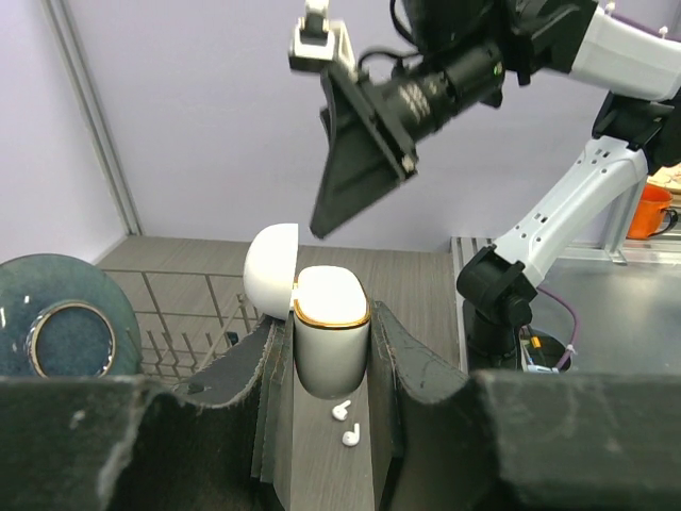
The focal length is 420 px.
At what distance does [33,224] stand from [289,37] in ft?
1.822

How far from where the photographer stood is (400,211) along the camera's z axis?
0.833 m

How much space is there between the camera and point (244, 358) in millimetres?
90

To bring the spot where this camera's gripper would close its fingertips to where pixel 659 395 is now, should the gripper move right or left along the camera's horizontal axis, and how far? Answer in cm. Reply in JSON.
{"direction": "right", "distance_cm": 2.9}

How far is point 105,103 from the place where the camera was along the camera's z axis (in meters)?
0.826

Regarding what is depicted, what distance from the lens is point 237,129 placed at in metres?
0.806

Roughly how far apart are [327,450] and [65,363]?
0.293 meters

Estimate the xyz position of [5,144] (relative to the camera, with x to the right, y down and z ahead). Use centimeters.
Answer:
(-54.7, -18.5, 67.3)

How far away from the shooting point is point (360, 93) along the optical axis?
0.991 ft

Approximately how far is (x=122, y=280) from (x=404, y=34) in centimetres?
67.8

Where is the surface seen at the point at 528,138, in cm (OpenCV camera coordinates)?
(32.5, -20.6, 72.2)

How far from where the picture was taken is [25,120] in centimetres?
70.3

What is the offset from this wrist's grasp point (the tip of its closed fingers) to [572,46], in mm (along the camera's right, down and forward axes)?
(193, -192, 190)

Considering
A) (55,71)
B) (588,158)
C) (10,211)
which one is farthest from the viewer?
(55,71)

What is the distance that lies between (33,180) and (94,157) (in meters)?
0.151

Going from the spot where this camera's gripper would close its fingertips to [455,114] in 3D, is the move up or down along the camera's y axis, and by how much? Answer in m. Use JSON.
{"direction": "up", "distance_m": 0.136}

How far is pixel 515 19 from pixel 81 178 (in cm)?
82.9

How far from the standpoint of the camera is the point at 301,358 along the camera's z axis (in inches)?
4.70

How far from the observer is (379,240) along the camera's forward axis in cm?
87.2

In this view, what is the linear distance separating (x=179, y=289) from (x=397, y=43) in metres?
0.562

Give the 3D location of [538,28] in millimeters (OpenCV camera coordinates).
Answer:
(151, -175, 316)

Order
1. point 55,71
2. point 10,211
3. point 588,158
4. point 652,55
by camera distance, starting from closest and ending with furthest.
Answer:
point 652,55
point 588,158
point 10,211
point 55,71

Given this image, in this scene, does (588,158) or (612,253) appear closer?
(588,158)

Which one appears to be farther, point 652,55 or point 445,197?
point 445,197

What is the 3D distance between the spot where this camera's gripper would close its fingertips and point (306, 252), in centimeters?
68.7

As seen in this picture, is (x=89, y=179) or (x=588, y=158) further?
(x=89, y=179)

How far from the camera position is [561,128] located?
70.4 centimetres
